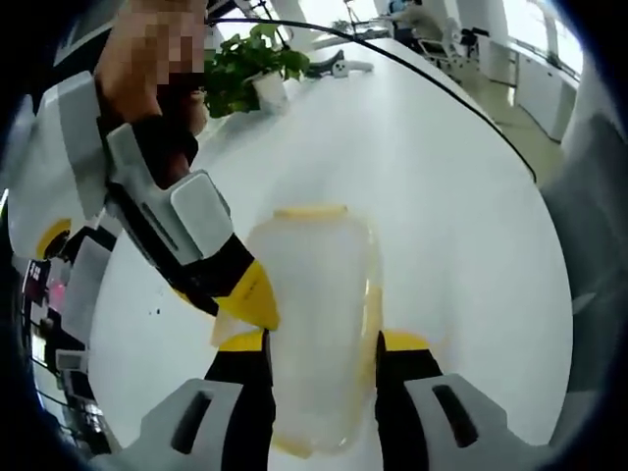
lens-to-point at (305, 302) distance: 203 mm
farther from viewpoint the white tabletop @ (442, 177) vs the point at (460, 217): The white tabletop @ (442, 177)
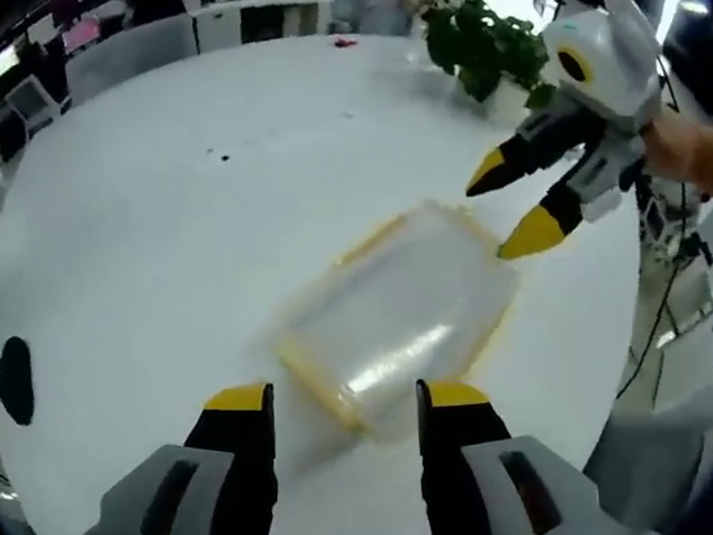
lens-to-potted plant @ (487, 51) distance: 381 mm
farther from viewpoint the point at (155, 348) vs the large white table @ (182, 202): The large white table @ (182, 202)
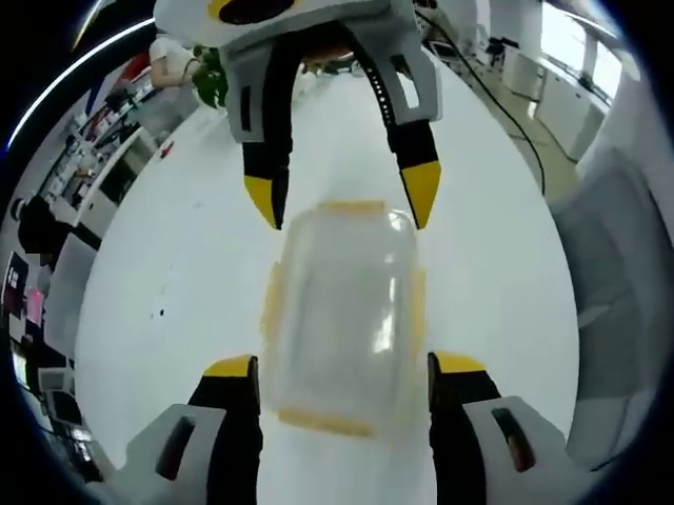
lens-to-white table @ (506, 263) distance: 211 mm
farther from viewpoint the point at (321, 80) vs the point at (526, 289): The point at (321, 80)
